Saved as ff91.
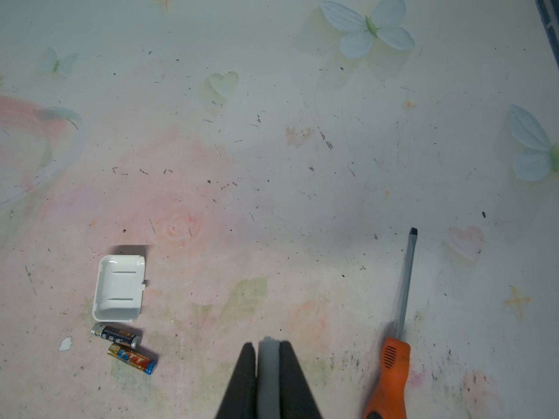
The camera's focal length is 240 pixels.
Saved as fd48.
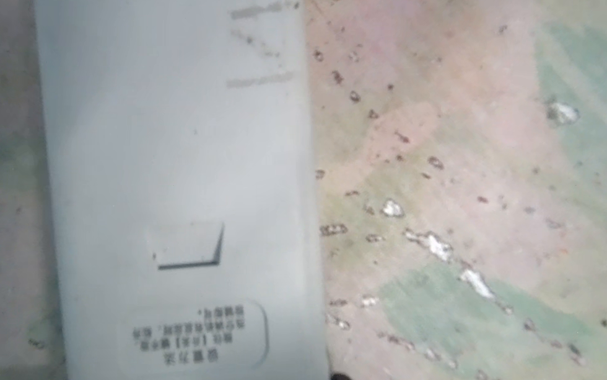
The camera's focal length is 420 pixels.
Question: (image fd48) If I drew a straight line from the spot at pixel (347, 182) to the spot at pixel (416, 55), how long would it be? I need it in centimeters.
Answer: 3.0

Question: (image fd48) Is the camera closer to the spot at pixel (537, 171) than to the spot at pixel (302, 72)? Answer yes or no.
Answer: no

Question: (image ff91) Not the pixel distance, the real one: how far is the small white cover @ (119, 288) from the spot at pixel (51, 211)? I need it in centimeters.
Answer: 10.8

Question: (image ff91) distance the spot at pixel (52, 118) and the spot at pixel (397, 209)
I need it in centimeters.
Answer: 38.2

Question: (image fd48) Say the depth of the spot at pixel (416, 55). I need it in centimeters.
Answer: 10.0

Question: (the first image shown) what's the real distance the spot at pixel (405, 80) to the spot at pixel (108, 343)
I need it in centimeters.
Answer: 40.1

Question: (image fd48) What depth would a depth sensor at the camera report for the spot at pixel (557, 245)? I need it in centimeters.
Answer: 11.1

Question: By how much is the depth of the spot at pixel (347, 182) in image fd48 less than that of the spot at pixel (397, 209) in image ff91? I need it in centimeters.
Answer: 15.1

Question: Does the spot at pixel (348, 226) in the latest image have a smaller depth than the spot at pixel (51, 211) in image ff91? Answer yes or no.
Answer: yes

